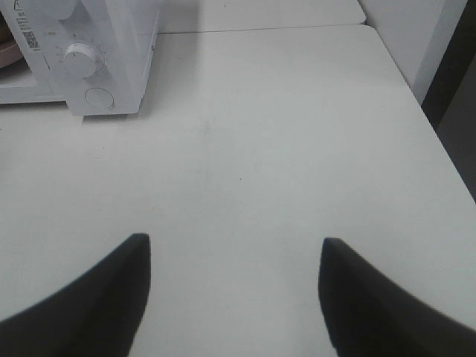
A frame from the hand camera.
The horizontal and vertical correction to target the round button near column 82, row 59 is 172 millimetres left and 32 millimetres up.
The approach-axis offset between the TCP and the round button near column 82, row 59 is 348 millimetres.
